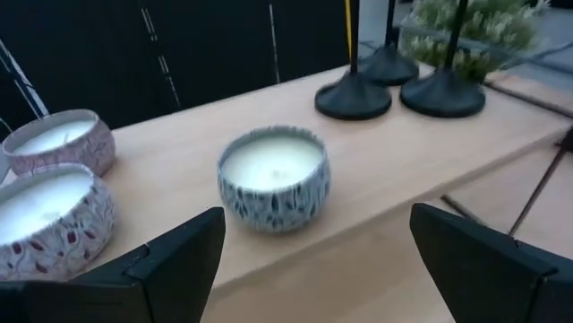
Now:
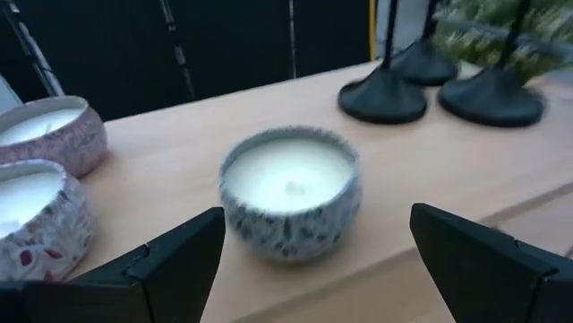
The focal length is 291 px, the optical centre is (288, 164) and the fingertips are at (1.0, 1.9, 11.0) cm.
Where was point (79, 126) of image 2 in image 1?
[93, 135]
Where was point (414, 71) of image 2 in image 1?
[380, 73]
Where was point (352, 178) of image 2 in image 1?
[322, 163]
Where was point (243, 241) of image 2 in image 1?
[241, 218]
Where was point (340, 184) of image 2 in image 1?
[313, 167]
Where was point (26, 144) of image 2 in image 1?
[53, 150]
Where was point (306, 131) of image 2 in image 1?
[284, 129]
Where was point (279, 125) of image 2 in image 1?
[263, 125]
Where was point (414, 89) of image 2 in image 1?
[378, 89]
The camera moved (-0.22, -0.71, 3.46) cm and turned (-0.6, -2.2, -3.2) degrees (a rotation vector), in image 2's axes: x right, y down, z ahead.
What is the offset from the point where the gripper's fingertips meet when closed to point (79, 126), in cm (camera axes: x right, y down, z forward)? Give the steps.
In image 1: (93, 135)
Lens distortion: small
Without the rotation = (93, 135) rotated by (0.6, 2.2, 3.2) degrees = (110, 122)
Shift in x = 110 - 79 = 31 px
Pixels from centre = 110 - 288 = -178 px
Depth = (focal length × move right - pixels from centre × move ahead) / shift = (291 × (-0.22) - (-178) × 3.46) / 31 = (-64.02 - (-615.88)) / 31 = 551.86 / 31 = 17.8 cm
Right of the camera ≈ -13.0 cm
Down from the camera ≈ -2.4 cm
Offset = (right, down, depth) - fingertips = (-13.0, -2.4, 17.8) - (1.0, 1.9, 11.0) = (-14.0, -4.3, 6.8) cm
Would closing now pinch that exact spot? no
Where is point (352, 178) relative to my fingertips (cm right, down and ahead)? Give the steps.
In image 1: (322, 163)
Lens distortion: small
Without the rotation = (322, 163) rotated by (0.6, 2.2, 3.2) degrees = (333, 162)
Shift in x = 333 - 352 = -19 px
Pixels from centre = 333 - 288 = 45 px
Depth = (focal length × move right - pixels from centre × move ahead) / shift = (291 × (-0.22) - 45 × 3.46) / (-19) = (-64.02 - 155.7) / (-19) = -219.72 / (-19) = 11.6 cm
Right of the camera = (x - centre x) × depth / focal length = (352 - 288) × 11.6 / 291 = 2.6 cm
Down from the camera = (y - centre y) × depth / focal length = (178 - 164) × 11.6 / 291 = 0.6 cm
Offset = (right, down, depth) - fingertips = (2.6, 0.6, 11.6) - (1.0, 1.9, 11.0) = (1.6, -1.3, 0.6) cm
Would closing now pinch that exact spot? maybe
